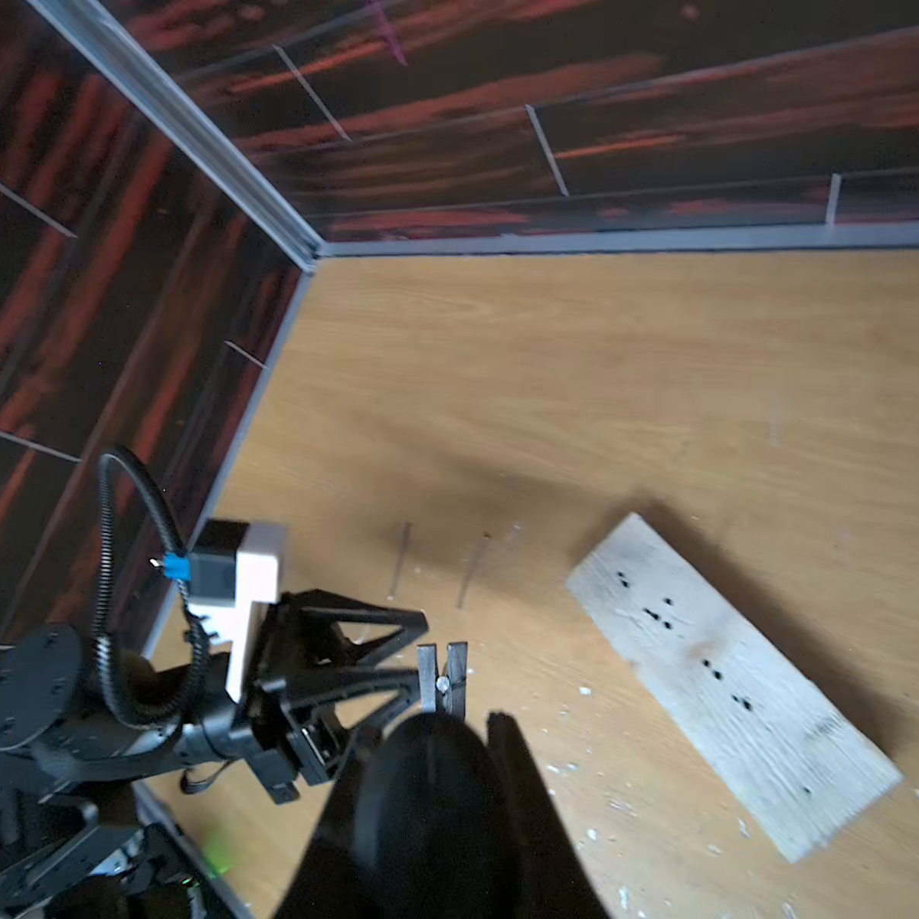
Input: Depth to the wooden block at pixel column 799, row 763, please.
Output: approximately 30.8 cm
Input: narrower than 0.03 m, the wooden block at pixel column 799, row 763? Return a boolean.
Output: false
